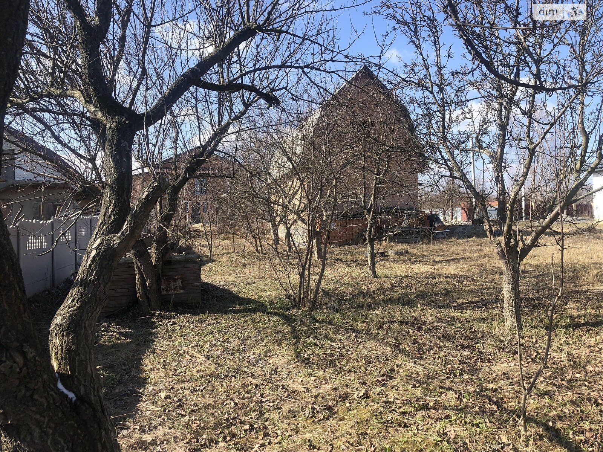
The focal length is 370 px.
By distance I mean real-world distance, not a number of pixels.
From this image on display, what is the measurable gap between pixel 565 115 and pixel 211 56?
4.49 meters

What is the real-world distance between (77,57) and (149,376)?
4051 mm

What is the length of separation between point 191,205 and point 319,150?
23.7 feet

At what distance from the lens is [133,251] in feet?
22.6

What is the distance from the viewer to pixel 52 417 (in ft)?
5.82

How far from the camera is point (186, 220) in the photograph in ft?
35.9

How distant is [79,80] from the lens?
4.75 meters

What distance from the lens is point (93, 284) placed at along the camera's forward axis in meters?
2.48

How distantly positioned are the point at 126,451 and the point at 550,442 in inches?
141

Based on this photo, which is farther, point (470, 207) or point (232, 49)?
point (470, 207)

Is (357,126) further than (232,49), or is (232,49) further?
(357,126)

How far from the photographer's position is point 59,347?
2.19 meters

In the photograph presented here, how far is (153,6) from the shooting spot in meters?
4.81

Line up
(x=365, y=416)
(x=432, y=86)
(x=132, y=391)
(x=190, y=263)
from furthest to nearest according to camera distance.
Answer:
(x=190, y=263), (x=432, y=86), (x=132, y=391), (x=365, y=416)

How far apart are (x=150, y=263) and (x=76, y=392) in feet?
17.8

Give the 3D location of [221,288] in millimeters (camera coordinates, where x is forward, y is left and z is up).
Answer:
(9594, 2043, -1609)

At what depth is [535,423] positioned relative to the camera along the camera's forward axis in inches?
132

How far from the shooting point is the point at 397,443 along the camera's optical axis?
320 centimetres

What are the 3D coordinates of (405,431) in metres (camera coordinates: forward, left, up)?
(3.34, -0.93, -1.84)

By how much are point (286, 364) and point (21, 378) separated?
11.7ft

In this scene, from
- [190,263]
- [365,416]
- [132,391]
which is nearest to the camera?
[365,416]

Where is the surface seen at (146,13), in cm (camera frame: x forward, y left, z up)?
(488, 203, 277)

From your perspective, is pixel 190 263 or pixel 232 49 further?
pixel 190 263
